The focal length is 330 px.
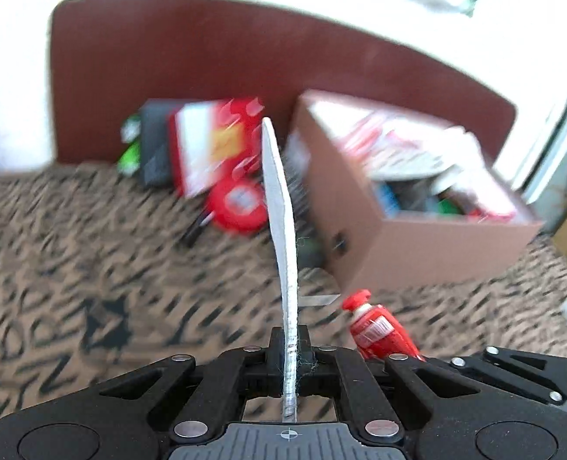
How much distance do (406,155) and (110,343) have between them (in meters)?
0.374

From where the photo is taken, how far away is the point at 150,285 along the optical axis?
0.283 meters

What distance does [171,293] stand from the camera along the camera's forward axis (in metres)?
0.283

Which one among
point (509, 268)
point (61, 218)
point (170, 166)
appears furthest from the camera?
point (509, 268)

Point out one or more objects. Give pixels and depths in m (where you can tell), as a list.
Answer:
- red-and-white booklet (217, 148): 0.377 m
- brown headboard (186, 57): 0.370 m
- cardboard box (417, 231): 0.278 m
- black box (154, 144): 0.352 m
- white floral insole (280, 222)

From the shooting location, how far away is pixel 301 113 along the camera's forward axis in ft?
1.428

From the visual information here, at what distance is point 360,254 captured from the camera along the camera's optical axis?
11.68 inches

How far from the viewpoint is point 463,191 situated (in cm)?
37.6

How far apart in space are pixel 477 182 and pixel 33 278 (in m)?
0.541

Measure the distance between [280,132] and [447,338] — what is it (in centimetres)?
36.7

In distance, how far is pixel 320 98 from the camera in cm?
44.0

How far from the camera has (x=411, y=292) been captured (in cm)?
36.0

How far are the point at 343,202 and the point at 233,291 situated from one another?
0.140 metres

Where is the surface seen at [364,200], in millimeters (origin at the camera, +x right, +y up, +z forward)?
(73, 28, 287)

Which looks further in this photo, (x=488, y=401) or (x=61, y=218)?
(x=61, y=218)

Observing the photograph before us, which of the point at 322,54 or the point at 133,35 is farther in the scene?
the point at 322,54

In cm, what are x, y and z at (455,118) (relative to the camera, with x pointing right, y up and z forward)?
(32.2, 21.8, 52.8)

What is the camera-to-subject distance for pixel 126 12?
0.304 m
